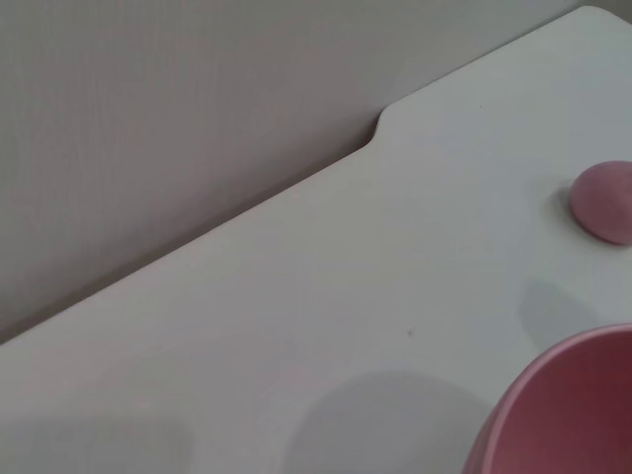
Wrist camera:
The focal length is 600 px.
Judging by eye, the small pink dome seen at x=604, y=199 is 44.2 cm from the camera.
Looking through the camera, the point at x=383, y=364 is about 35.8 cm away.
distance from the small pink dome seen at x=604, y=199 to the point at x=608, y=280 is roughly 5.9 cm
For the point at x=143, y=427 versus the point at x=480, y=224, the deeper object is the point at x=480, y=224.
The point at x=160, y=445 appears at a camera distance of 30.5 cm.
